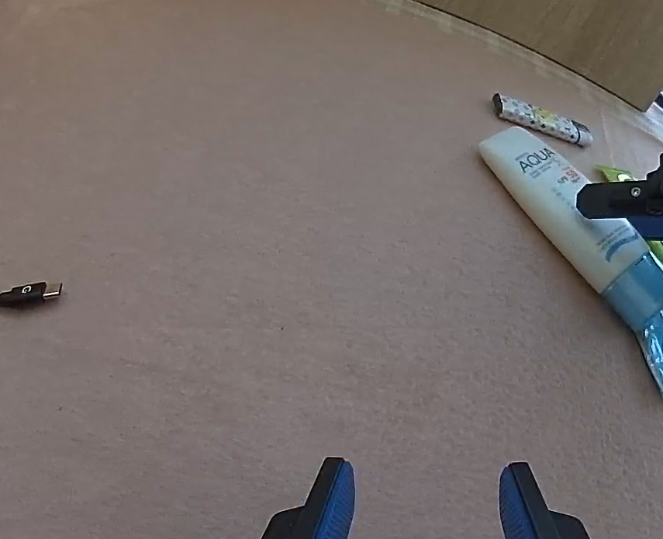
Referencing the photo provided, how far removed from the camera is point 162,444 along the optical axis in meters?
0.157

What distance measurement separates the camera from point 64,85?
24.9 centimetres

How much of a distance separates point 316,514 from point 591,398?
17.6cm

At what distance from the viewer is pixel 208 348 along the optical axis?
0.593 feet

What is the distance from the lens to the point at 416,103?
29.7cm

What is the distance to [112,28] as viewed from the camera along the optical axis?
11.42 inches

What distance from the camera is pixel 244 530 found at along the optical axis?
146 mm

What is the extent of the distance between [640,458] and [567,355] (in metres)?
0.068

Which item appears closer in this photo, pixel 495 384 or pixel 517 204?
pixel 495 384

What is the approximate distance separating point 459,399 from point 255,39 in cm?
26.8

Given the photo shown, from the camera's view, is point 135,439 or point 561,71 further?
point 561,71

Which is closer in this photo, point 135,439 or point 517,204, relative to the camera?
point 135,439

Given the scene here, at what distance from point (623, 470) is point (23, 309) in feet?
0.933

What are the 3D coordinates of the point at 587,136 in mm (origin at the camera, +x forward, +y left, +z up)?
(317, -187, 109)

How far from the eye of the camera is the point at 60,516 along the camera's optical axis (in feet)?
0.441

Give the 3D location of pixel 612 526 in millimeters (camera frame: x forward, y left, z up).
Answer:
(166, -125, -115)

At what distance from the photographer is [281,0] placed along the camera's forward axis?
347mm

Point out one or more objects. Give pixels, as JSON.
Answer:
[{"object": "USB cable", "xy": [29, 294]}]
